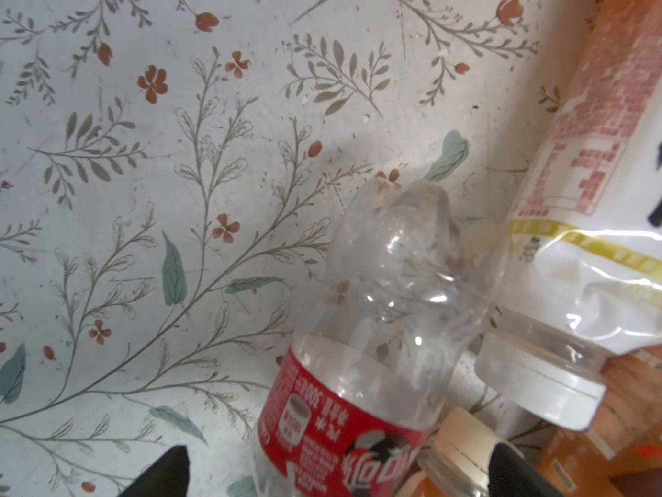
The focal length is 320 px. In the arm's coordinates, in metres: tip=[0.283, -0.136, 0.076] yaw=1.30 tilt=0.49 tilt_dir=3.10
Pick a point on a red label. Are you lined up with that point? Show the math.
Red label: pixel (344, 456)
Spot straight below the gripper: (335, 459)
Gap right in the image ≈ 0.003 m
Gap up in the image ≈ 0.002 m
Image right, in the arm's axes = (cos(yaw), sin(yaw)) = (cos(1.30), sin(1.30)) = (0.267, 0.964)
Image up, in the arm's axes = (-sin(yaw), cos(yaw)) = (-0.964, 0.267)
Move = gap right · image right + gap up · image up = 0.003 · (0.267, 0.964) + 0.002 · (-0.964, 0.267) = (-0.001, 0.003) m
Goal = tip + move = (0.283, -0.136) + (-0.001, 0.003) = (0.282, -0.133) m
Length of the move = √((-0.001)² + 0.003²) = 0.003 m
Lined up (within 0.02 m)? 0.003 < 0.02, so yes
